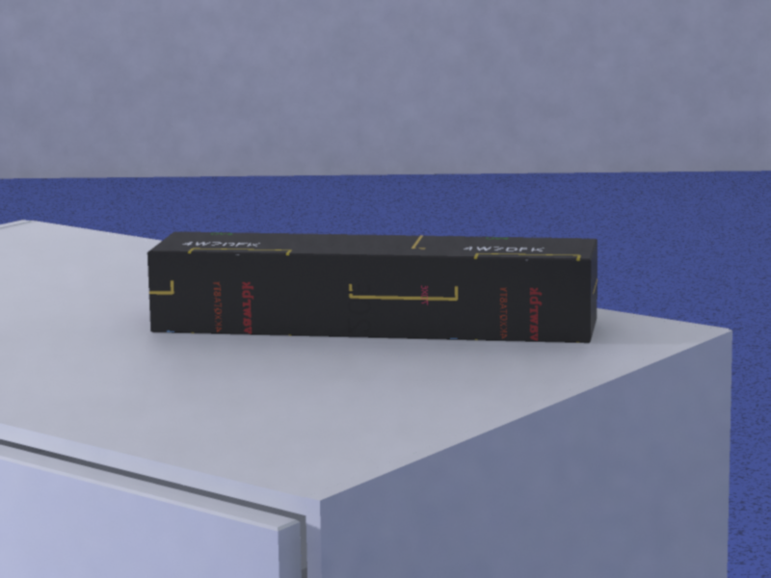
Along whichever side is longest, how long is the box at 375,286, in inches? Roughly is fine. Return JSON. -> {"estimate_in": 8}
